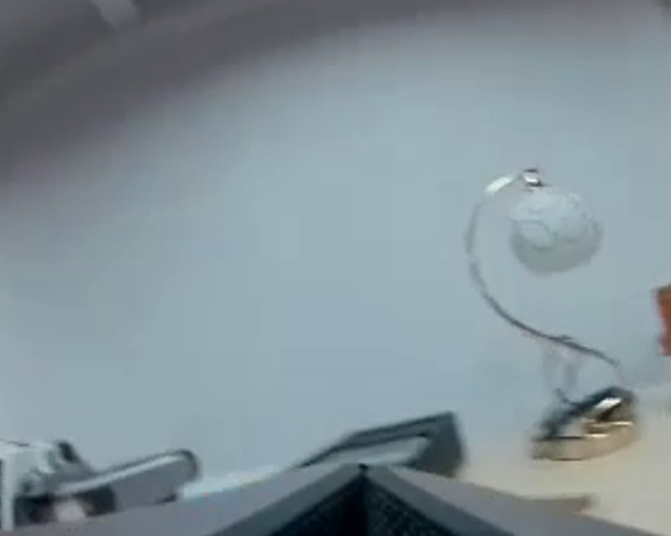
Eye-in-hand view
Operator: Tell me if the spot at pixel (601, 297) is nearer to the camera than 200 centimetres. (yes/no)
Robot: yes
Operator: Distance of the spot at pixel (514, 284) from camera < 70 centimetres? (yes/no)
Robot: no
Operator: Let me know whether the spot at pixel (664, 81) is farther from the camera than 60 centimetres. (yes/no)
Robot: yes
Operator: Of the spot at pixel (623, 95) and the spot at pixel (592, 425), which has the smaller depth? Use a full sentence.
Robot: Out of the spot at pixel (623, 95) and the spot at pixel (592, 425), closest to the camera is the spot at pixel (592, 425).
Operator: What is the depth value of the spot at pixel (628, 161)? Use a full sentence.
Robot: Measured from the camera, the spot at pixel (628, 161) is 114.2 centimetres away.
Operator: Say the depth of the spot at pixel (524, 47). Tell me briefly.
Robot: The spot at pixel (524, 47) sits 130.0 centimetres from the camera.
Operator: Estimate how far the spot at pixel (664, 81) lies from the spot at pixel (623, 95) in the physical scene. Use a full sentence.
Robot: The spot at pixel (623, 95) and the spot at pixel (664, 81) are 30.6 centimetres apart.
